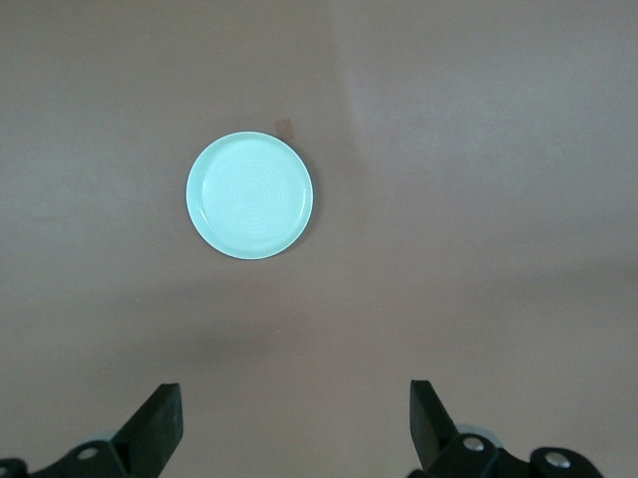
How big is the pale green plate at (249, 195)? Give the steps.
Actual size ≈ 18.7 cm
Edges: (249, 131), (249, 259)
Size in the image = 259 − 131 = 128 px
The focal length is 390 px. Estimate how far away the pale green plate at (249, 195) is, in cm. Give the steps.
Depth = focal length × actual size ÷ size in the image = 390 × 18.7 ÷ 128 = 57.0 cm
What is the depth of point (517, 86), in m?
0.552
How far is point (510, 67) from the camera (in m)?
0.550
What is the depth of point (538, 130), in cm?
55.8
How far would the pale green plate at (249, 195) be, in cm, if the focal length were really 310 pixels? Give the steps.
Depth = focal length × actual size ÷ size in the image = 310 × 18.7 ÷ 128 = 45.3 cm
